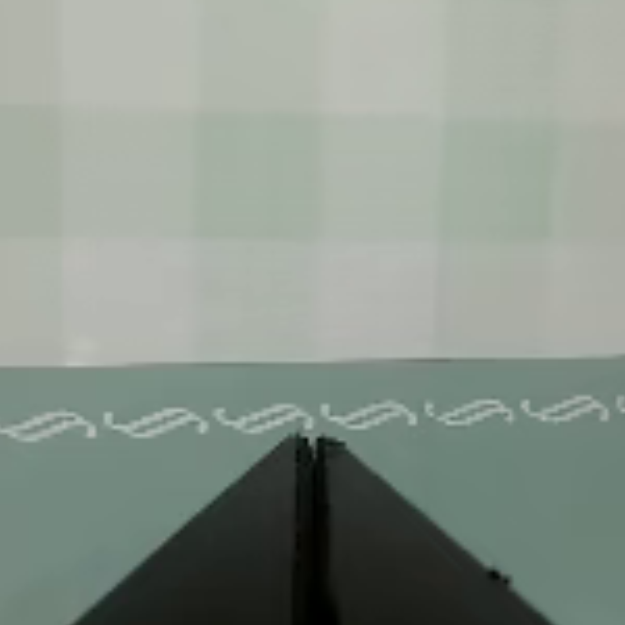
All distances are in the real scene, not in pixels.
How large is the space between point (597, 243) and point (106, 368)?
0.165 meters

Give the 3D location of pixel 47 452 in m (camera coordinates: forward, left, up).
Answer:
(0.310, 0.081, -0.043)

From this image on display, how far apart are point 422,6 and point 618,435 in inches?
6.30

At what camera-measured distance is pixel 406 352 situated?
0.326m

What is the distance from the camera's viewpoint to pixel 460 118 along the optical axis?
1.033ft

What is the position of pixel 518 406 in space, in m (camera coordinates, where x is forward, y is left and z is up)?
(0.337, -0.070, -0.032)

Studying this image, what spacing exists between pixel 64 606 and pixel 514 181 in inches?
7.79

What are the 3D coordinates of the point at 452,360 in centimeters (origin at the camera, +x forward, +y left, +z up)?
(33.0, -4.6, -1.6)

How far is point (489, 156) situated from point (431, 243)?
33mm

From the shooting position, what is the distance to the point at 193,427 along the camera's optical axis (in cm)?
31.7

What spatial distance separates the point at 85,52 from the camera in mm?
291

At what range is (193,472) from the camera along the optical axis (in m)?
0.320

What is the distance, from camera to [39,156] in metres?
0.293

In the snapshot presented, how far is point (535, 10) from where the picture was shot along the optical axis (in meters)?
0.313

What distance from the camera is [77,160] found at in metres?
0.295

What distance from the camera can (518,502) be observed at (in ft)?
1.129

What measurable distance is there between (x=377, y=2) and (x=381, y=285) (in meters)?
0.087

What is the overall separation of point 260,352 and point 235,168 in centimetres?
5.8
